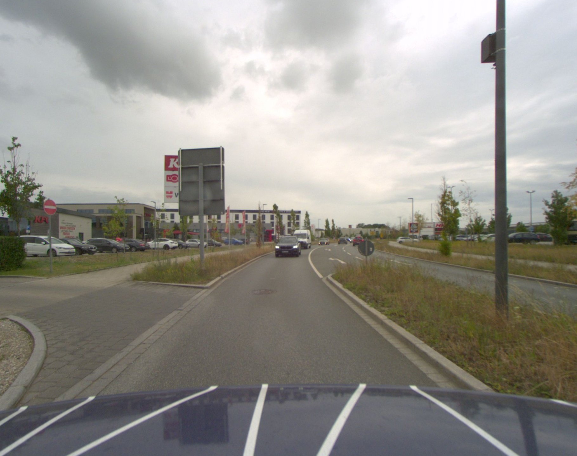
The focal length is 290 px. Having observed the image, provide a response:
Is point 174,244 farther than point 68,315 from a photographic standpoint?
Yes

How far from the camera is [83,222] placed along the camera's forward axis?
4905 cm

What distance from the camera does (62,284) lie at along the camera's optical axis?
29.7 feet

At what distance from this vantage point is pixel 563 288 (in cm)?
986

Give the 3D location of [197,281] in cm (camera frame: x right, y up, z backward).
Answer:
(-330, -192, -1006)

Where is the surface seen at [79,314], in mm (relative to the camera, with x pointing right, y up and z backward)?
(-4554, -1870, -5831)

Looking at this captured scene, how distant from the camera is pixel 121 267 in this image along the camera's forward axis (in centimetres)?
1364

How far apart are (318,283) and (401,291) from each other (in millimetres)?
3164

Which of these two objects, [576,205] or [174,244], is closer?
[576,205]

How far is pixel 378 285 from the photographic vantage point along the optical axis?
25.2 feet

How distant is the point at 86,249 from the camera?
22.8 m

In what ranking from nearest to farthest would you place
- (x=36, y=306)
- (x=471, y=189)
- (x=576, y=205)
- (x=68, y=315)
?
(x=68, y=315), (x=36, y=306), (x=576, y=205), (x=471, y=189)

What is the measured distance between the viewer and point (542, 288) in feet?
33.0

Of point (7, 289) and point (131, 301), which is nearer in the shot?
point (131, 301)

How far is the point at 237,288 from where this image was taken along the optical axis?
9406 millimetres

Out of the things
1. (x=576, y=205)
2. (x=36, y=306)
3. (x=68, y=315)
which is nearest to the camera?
(x=68, y=315)

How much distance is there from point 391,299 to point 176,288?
617cm

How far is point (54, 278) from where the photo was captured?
9991 mm

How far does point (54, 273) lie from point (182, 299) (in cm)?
769

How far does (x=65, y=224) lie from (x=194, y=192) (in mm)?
43304

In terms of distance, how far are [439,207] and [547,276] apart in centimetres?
959

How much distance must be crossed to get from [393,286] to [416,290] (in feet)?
2.30

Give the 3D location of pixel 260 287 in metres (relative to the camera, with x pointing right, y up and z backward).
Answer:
(-0.97, -1.97, -9.43)
